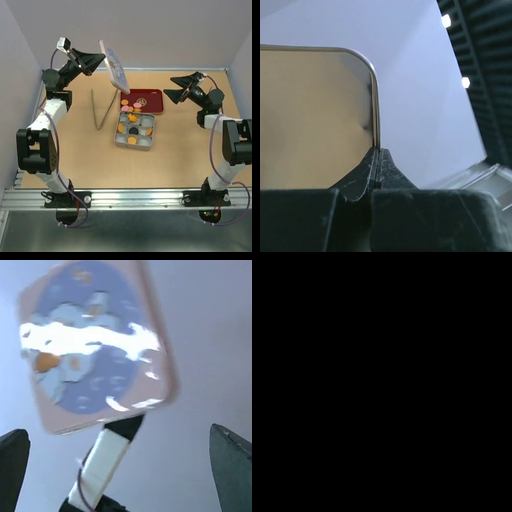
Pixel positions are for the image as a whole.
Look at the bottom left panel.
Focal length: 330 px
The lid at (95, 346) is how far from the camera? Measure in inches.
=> Roughly 13.9 in
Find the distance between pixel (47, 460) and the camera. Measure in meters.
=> Roughly 0.960 m
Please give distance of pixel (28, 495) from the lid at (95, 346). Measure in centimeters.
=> Roughly 79.9 cm
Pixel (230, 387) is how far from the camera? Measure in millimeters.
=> Roughly 832 mm
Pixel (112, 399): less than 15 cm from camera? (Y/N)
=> N
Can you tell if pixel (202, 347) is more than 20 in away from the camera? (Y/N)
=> Y
